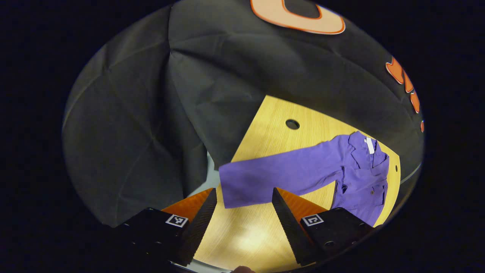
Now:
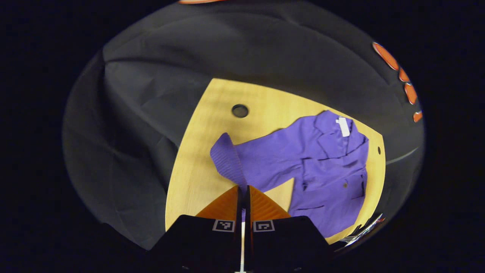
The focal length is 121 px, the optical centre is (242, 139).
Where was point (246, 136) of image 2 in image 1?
[298, 145]
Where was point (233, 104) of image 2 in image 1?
[286, 118]
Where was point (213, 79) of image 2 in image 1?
[266, 96]
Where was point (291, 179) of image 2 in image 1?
[333, 181]
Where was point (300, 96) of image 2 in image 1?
[336, 117]
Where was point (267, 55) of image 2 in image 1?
[317, 80]
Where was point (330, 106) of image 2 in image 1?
[359, 129]
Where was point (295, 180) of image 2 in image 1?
[337, 183]
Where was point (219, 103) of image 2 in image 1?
[274, 116]
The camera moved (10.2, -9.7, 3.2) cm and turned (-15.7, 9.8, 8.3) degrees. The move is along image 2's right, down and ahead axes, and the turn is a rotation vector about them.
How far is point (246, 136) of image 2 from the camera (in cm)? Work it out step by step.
In image 1: (298, 145)
Lens distortion: small
With the camera's turn undone = (298, 145) rotated by (15.7, -9.8, -8.3) degrees = (274, 106)
Shift in y = 106 − 136 = -30 px
Pixels from centre = 106 − 139 = -33 px
Depth = (focal length × move down − pixels from centre × move ahead) ÷ shift = (121 × (-9.7) − (-33) × 3.2) ÷ (-30) = (-1173.7 − (-105.6)) ÷ (-30) = -1068.1 ÷ (-30) = 35.6 cm
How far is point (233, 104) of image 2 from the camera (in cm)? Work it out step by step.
In image 1: (286, 118)
Lens distortion: too large to triangulate
Estimated depth ≈ 37.8 cm
